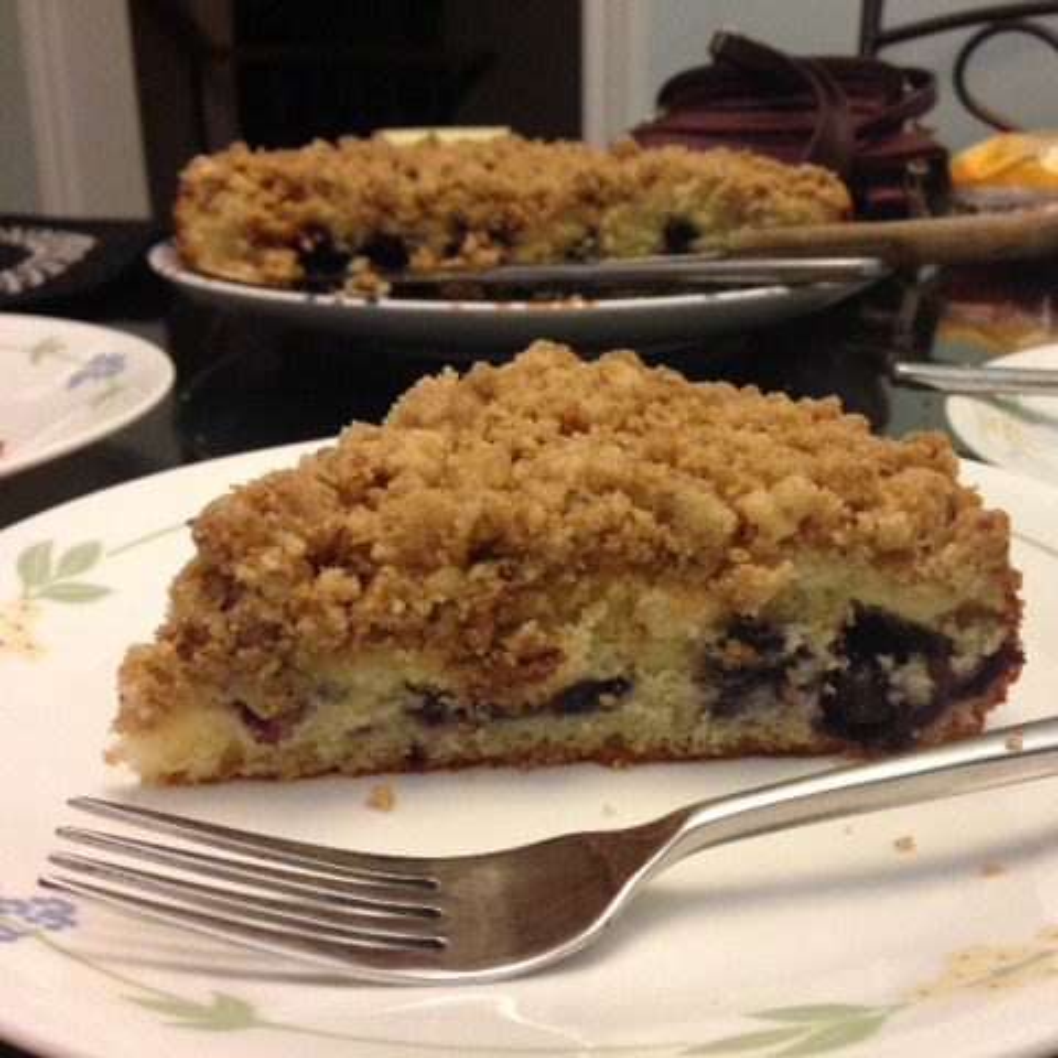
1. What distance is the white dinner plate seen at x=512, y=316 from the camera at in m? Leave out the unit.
0.749
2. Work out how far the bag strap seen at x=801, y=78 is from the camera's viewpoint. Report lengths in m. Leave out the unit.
1.115
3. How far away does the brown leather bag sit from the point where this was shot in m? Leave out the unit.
1.101
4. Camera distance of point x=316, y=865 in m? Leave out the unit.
0.484
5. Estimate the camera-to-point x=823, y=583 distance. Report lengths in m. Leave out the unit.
0.550
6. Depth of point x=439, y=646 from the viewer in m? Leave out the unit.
0.545
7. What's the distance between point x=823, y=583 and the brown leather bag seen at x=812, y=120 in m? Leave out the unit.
0.606
